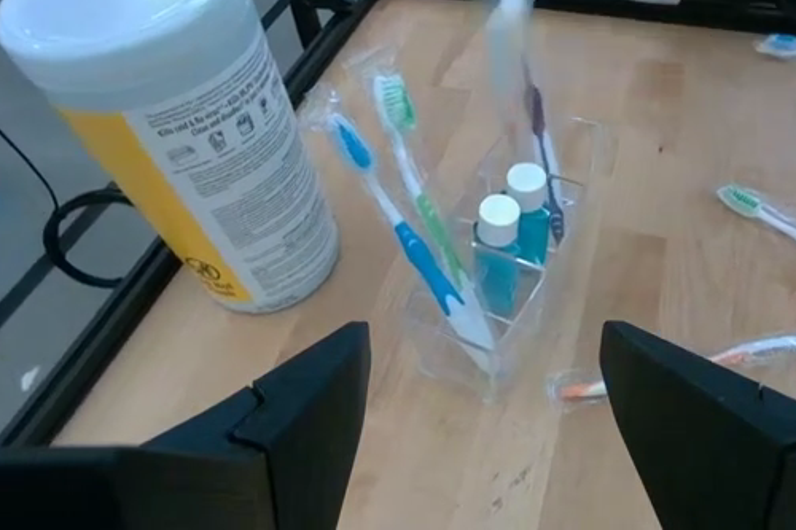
1. Which way should the wrist shift in the image, right or left, to go from hovering above the white cylinder at [132, 35] to hovering above the small blue bottle at [497, 269]?
a) left
b) right
b
2. Suppose the white cylinder at [132, 35] is pushed on its right side, camera view. Does it slide toward the small blue bottle at [497, 269]?
a) yes
b) no
b
